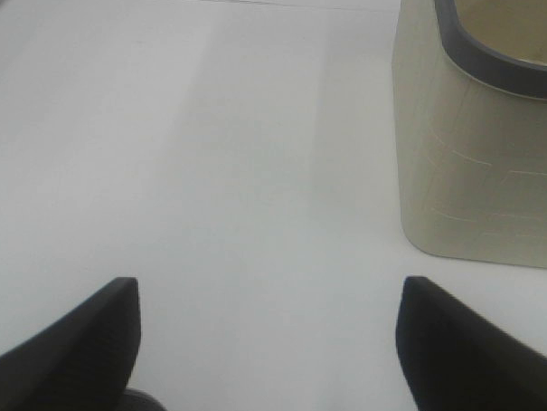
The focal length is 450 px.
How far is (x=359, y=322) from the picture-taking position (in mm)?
360

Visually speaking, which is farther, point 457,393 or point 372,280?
point 372,280

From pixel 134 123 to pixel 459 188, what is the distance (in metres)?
0.345

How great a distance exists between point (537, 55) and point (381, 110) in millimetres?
216

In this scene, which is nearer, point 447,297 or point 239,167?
point 447,297

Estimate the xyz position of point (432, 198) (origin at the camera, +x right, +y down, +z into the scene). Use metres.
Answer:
(0.120, -0.005, 0.344)

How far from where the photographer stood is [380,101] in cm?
52.2

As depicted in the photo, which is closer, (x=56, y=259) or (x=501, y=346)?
(x=501, y=346)

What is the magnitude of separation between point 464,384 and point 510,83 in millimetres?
200

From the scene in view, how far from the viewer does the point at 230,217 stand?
0.422m

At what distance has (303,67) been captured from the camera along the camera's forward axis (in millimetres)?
561

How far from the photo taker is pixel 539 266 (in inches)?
15.20

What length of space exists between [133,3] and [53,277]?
441mm

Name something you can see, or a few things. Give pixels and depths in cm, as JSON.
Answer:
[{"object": "beige bin", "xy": [472, 171], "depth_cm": 30.3}]

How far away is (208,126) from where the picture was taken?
49.6 centimetres

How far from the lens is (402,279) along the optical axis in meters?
0.383

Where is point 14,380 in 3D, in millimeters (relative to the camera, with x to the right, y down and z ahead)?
(-40, 27, 71)

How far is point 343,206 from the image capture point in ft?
1.412
